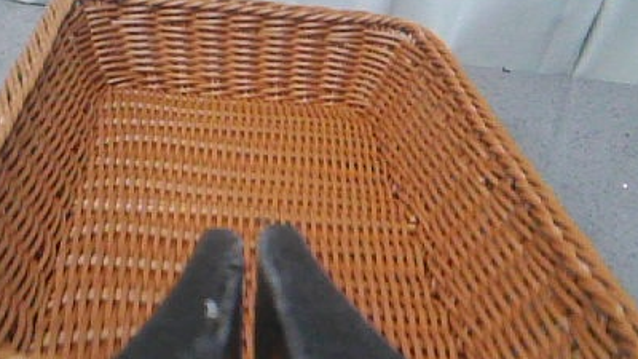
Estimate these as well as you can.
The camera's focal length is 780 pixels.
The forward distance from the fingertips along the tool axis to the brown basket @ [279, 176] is 11.3 in.
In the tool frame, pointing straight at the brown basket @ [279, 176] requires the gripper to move down.
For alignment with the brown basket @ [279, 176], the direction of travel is right.
